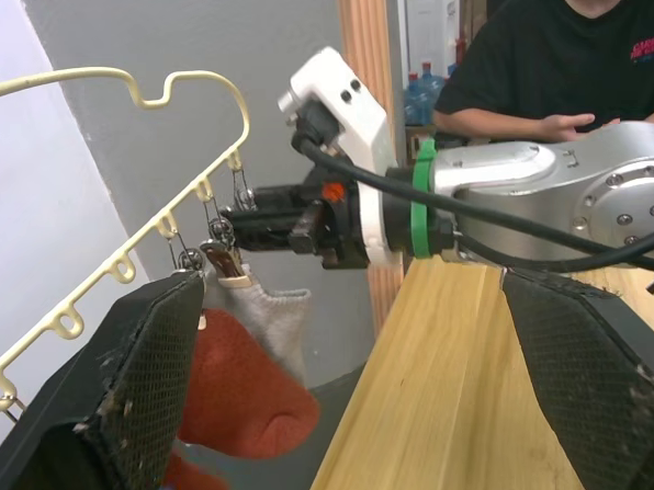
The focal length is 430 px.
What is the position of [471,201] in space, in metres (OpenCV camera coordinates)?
(0.070, -0.021, 0.213)

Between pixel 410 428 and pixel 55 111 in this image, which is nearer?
pixel 410 428

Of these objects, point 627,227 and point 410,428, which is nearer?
point 627,227

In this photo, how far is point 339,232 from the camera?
23.2 centimetres

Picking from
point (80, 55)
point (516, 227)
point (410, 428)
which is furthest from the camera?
point (80, 55)

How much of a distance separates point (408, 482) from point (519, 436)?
0.10 m

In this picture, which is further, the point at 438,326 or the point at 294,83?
the point at 438,326

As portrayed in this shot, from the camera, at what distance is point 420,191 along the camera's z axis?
181 mm

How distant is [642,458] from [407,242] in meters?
0.17

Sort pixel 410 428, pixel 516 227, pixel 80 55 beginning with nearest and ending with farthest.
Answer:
pixel 516 227 → pixel 410 428 → pixel 80 55

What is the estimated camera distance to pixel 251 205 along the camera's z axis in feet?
0.87

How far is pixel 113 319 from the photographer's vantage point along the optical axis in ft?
0.24

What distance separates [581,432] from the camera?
7.6 cm

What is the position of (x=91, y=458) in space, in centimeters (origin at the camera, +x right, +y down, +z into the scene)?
(-3.2, 2.9, 5.7)

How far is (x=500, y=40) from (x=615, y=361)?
3.428 ft

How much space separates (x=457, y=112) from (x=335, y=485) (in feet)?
2.88

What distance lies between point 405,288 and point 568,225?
13.86 inches

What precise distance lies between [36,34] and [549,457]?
99.2 cm

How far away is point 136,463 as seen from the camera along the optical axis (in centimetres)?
6.4

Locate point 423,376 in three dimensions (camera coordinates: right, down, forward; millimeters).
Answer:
(94, 131, 430)

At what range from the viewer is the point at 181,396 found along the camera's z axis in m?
0.08

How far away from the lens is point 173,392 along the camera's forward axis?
0.08 metres

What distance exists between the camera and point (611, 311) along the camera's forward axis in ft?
0.24
